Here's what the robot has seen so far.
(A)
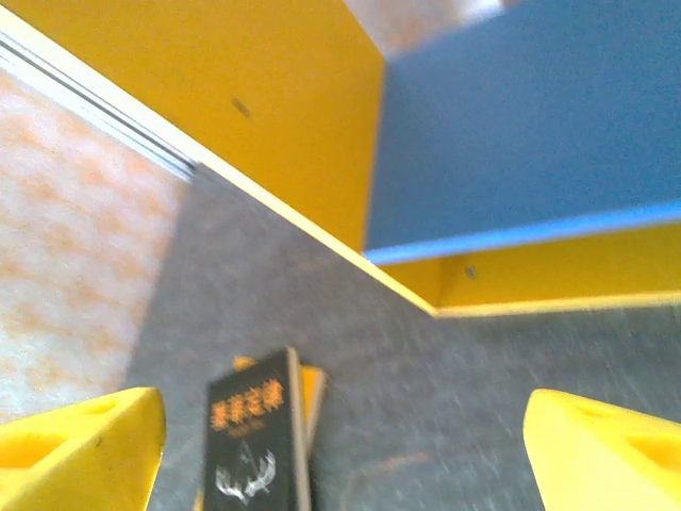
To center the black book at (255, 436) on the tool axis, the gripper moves 9.5 cm left and 29.7 cm down.
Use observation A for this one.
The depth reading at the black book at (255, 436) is 44.0 cm.
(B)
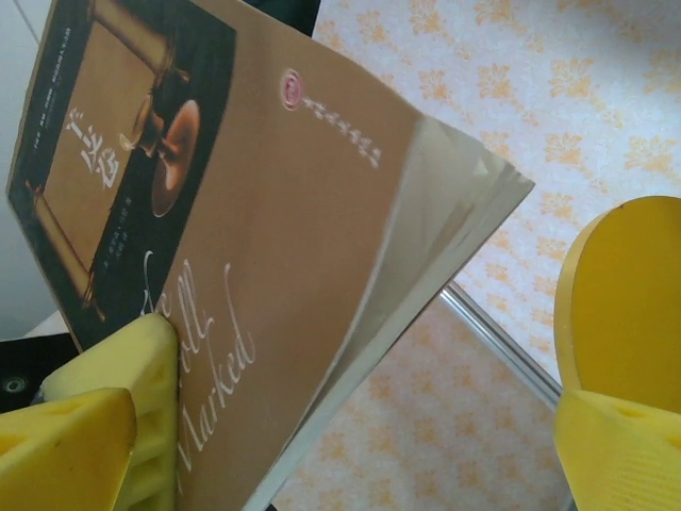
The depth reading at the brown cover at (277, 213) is 9.8 cm.
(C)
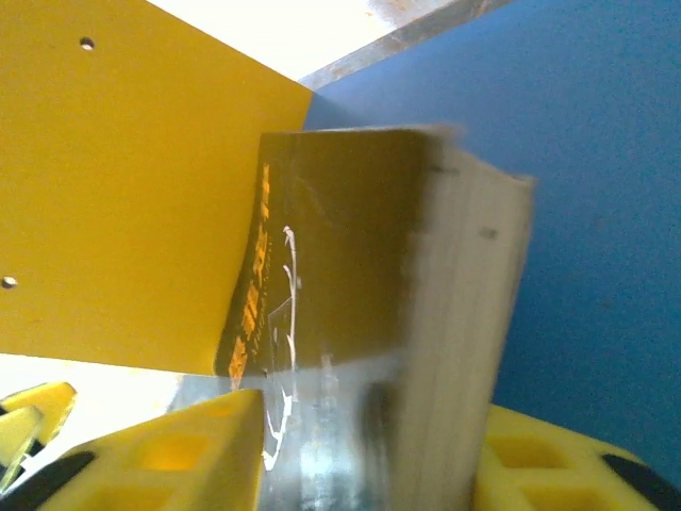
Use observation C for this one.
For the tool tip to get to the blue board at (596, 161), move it 6.7 cm right, 4.6 cm up and 4.1 cm forward.
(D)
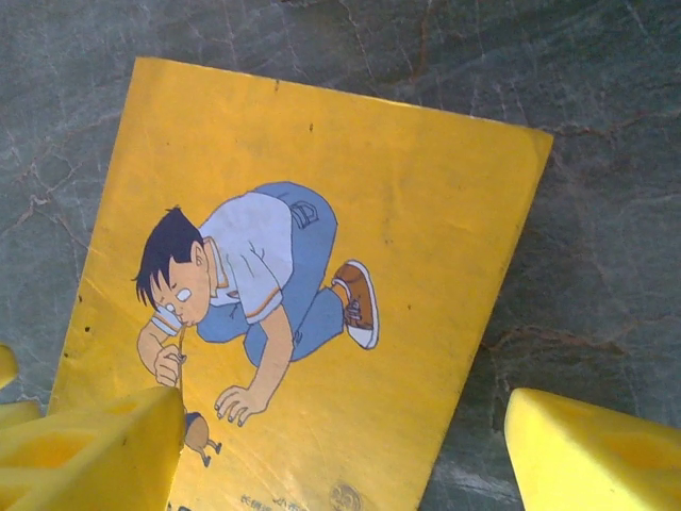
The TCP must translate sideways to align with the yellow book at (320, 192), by 0.7 cm left.
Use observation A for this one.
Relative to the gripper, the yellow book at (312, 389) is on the left.
